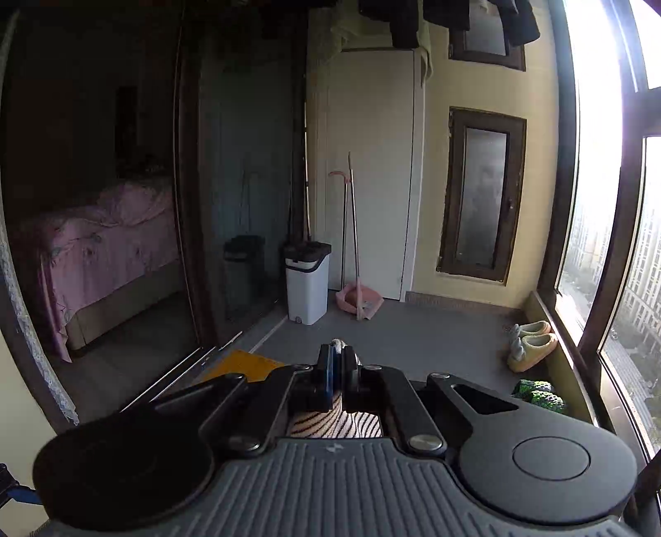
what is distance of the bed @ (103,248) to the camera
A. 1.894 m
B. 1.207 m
B
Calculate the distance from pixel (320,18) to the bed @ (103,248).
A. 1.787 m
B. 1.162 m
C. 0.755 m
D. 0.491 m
A
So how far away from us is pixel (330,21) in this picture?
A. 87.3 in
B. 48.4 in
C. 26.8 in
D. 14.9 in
B
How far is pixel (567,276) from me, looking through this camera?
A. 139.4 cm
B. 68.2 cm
A
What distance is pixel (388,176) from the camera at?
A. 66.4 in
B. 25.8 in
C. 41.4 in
A
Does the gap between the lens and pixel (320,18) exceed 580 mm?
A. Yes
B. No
A
